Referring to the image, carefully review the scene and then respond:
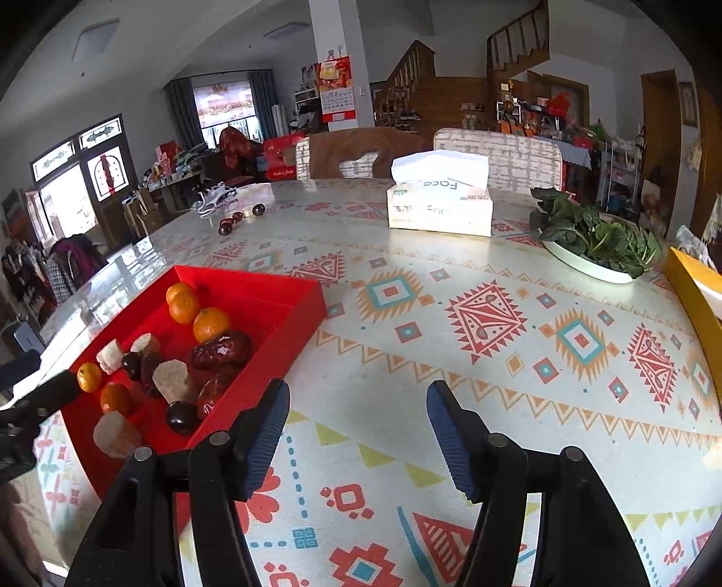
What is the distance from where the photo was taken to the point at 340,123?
218.0 centimetres

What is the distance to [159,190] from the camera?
3259 mm

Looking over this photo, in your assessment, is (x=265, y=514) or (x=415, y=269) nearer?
(x=265, y=514)

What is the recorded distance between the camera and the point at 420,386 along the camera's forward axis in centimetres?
17.6

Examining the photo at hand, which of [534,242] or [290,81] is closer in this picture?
[534,242]

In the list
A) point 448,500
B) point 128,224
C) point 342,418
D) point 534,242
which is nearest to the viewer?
point 448,500

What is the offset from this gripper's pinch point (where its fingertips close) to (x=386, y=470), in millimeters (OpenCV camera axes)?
(15, 51, 6)

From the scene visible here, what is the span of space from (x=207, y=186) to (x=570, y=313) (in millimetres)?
3840

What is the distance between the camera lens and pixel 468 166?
30.6cm

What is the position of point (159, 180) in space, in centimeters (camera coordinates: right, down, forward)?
(-313.3, -208.0, 319.2)

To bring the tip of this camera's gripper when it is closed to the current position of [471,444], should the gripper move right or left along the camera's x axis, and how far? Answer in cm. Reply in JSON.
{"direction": "right", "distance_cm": 3.3}

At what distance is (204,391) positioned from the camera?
0.503 ft

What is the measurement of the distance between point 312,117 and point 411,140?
7.373ft

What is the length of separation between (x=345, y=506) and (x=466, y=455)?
0.090 m

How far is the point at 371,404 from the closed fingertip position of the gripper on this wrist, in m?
0.048

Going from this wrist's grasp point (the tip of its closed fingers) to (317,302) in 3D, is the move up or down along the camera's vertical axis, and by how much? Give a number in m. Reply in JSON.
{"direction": "up", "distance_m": 0.044}

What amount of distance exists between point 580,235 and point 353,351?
0.299 meters

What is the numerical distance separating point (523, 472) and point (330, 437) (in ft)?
0.400

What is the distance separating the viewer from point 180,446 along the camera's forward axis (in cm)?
14.9

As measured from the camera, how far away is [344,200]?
1.670 feet

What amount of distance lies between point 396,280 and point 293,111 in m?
7.336

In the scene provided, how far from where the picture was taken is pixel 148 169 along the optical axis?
3353mm

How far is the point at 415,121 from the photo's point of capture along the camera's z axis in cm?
302.2

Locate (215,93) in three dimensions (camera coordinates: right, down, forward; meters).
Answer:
(-3.048, -4.709, 3.981)

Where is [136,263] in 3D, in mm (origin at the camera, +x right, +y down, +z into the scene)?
(-492, -106, 466)

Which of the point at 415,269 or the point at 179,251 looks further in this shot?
the point at 179,251

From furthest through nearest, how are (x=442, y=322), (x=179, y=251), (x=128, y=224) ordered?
1. (x=128, y=224)
2. (x=179, y=251)
3. (x=442, y=322)
